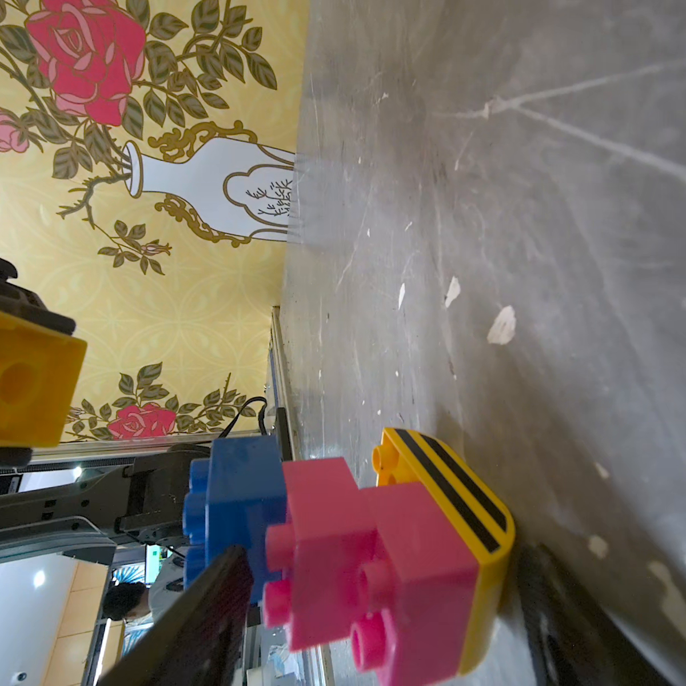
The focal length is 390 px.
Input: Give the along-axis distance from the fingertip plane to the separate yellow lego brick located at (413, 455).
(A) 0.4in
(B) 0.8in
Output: B
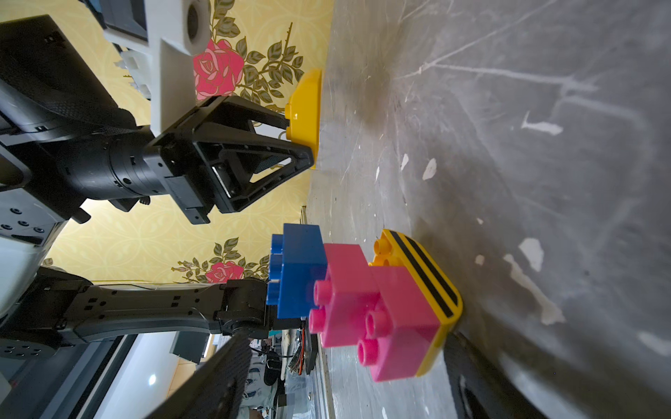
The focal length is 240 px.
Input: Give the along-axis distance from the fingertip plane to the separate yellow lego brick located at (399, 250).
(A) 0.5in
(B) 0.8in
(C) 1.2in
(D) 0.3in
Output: C
